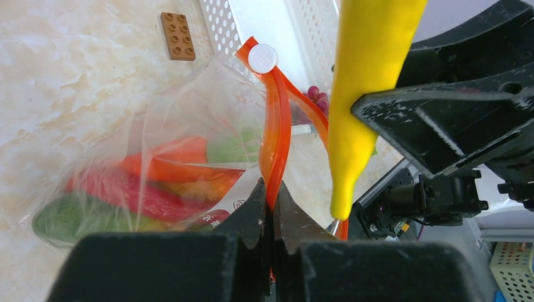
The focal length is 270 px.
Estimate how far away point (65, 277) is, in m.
0.031
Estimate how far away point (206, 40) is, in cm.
39.0
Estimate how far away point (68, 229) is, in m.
0.252
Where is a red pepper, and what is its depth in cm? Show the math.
Pixel: (108, 184)
Opposite edges: (134, 212), (143, 184)
Apparent size = √((143 - 134)² + (212 - 184)²) = 29 px
True size ≈ 3.0 cm
Distance = focal length · true size / apparent size = 270 · 3.0 / 29 = 27.9 cm
